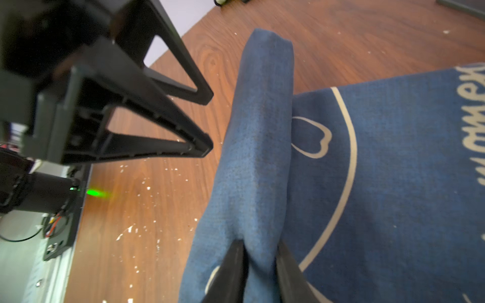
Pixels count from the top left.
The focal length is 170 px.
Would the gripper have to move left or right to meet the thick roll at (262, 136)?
Right.
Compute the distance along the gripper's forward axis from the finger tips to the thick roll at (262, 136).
3.8 cm.
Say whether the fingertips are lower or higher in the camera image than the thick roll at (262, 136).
Lower.
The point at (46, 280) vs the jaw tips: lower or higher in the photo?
Lower.
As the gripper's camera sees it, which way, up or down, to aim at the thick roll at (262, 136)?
Up.
